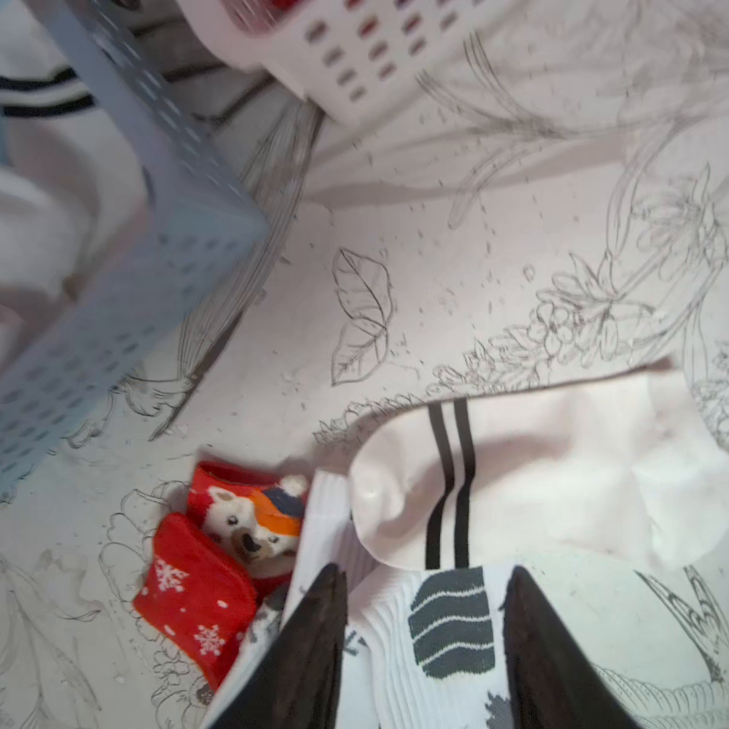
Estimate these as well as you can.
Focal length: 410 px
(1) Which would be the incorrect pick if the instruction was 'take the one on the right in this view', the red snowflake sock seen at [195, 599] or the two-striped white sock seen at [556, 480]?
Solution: The red snowflake sock
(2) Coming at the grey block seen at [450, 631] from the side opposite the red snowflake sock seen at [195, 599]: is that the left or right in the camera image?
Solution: Right
